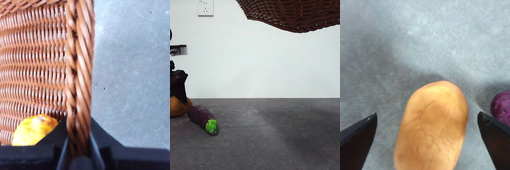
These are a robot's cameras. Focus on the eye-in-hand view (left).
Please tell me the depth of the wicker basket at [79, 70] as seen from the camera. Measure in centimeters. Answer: ~9.0 cm
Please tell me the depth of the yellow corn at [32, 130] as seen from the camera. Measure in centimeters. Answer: ~14.7 cm
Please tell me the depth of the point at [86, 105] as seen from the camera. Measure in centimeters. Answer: ~9.1 cm
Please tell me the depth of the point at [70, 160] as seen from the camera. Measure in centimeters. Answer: ~9.1 cm
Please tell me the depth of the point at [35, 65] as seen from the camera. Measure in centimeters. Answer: ~18.4 cm
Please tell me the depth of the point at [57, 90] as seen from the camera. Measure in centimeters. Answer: ~17.0 cm
